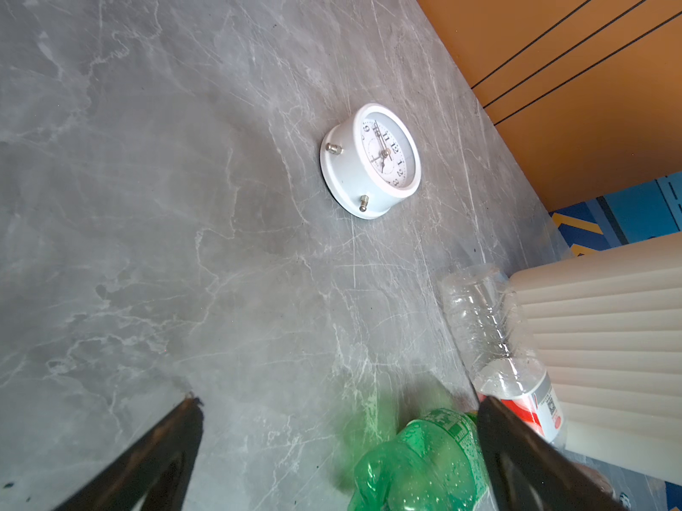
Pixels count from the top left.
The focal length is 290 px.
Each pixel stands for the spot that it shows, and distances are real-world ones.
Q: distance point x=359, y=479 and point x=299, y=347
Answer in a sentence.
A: The segment joining point x=359, y=479 and point x=299, y=347 has a length of 0.085 m.
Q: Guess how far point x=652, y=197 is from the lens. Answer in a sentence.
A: In camera coordinates, point x=652, y=197 has a depth of 0.465 m.
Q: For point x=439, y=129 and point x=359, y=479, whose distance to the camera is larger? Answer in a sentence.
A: In terms of distance to the camera, between point x=439, y=129 and point x=359, y=479 the larger belongs to point x=439, y=129.
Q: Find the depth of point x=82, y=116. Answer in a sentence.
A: The distance from the camera to point x=82, y=116 is 0.164 m.
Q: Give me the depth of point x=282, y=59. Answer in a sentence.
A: Seen from the camera, point x=282, y=59 lies at a depth of 0.256 m.
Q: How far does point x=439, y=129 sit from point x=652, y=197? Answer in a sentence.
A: In the real scene, point x=652, y=197 and point x=439, y=129 are separated by 0.391 m, point to point.
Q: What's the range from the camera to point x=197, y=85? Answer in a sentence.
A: Along the camera's viewing axis, point x=197, y=85 is 0.207 m out.
